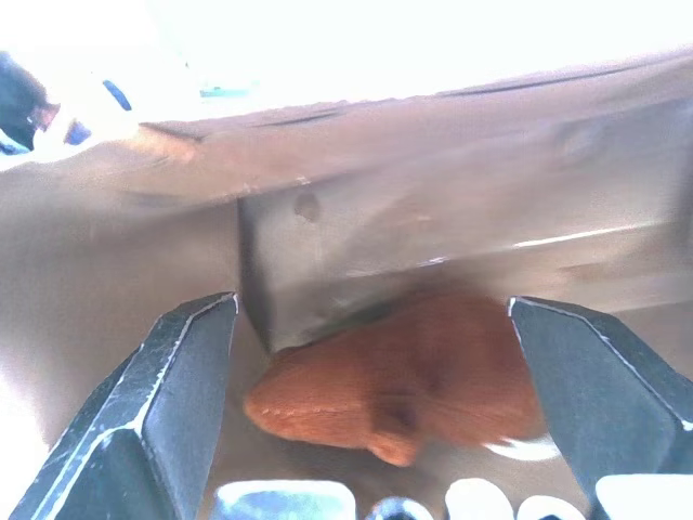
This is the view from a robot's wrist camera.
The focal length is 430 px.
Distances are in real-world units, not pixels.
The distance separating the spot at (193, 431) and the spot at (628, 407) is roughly 74 millimetres.
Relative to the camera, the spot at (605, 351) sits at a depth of 74 millimetres.
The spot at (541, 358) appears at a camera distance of 96 millimetres.
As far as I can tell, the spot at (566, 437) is 86 millimetres from the camera.
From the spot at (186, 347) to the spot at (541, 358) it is 76 millimetres.
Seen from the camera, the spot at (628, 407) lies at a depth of 69 millimetres.
